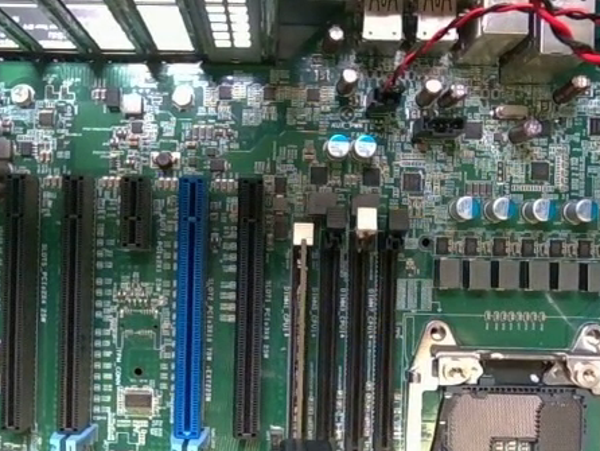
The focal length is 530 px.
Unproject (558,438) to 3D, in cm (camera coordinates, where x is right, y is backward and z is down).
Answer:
(9.3, -19.1, 7.6)

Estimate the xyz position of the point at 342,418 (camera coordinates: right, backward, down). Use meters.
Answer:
(0.015, -0.188, 0.069)

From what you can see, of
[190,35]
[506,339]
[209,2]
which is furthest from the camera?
[506,339]

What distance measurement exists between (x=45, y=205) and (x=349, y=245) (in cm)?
11.1

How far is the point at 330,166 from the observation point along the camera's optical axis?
0.637 ft

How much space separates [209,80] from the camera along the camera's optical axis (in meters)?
0.193

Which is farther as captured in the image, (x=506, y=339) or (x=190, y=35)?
(x=506, y=339)

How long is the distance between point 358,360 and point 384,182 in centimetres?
6.4

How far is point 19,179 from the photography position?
0.176 m

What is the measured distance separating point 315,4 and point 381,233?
0.083m

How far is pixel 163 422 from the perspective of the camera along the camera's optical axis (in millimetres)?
185

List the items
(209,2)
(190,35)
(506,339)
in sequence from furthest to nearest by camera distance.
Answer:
(506,339), (190,35), (209,2)

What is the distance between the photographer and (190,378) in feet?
0.587

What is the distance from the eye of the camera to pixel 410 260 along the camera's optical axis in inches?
7.62

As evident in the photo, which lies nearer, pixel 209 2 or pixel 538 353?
pixel 209 2

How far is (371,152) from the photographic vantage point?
0.186 meters

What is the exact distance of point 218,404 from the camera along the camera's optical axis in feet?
0.613

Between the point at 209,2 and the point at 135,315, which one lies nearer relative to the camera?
the point at 209,2

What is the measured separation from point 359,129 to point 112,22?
0.298ft

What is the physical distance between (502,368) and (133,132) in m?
0.158

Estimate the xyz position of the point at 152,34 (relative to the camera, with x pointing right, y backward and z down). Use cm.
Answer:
(-4.9, -17.5, -6.3)

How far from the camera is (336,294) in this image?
0.189 metres

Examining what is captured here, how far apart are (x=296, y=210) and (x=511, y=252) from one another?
79 mm
